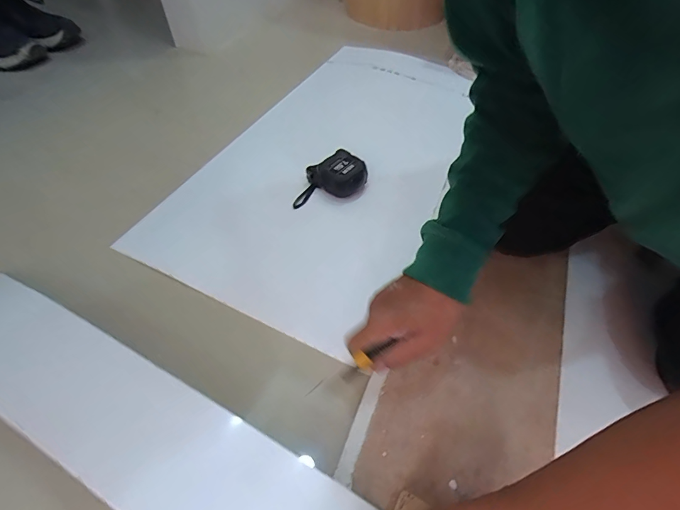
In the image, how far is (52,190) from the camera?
975 mm

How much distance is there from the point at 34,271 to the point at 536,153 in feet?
1.990

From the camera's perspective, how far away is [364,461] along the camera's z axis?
379 mm

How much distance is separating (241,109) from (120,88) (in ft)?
1.413

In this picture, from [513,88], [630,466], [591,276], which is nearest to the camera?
[630,466]

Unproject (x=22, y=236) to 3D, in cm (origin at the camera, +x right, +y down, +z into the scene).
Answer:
(-87.4, -5.1, 102.0)

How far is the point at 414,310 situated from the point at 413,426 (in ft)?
0.469

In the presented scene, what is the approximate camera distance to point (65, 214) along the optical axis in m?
1.055

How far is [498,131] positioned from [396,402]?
0.299 metres

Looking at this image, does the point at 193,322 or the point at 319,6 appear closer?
the point at 193,322

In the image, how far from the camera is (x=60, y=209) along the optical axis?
3.400ft

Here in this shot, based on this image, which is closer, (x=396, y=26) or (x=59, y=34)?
(x=59, y=34)

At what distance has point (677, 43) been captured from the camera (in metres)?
0.153

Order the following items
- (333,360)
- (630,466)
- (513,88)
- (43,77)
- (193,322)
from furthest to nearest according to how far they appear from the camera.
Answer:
(43,77)
(193,322)
(333,360)
(513,88)
(630,466)

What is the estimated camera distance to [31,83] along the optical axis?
2.800ft

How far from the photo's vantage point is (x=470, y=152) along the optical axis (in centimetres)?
35.4

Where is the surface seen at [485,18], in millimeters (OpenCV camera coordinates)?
(114, -186, 290)

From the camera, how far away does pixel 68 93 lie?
94.4 cm

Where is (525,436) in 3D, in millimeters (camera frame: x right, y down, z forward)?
(195, 191, 391)

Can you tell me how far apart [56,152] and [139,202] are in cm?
32.5

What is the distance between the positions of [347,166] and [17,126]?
0.871 m

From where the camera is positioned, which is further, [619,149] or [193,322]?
[193,322]

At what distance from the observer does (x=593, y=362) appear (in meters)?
0.541
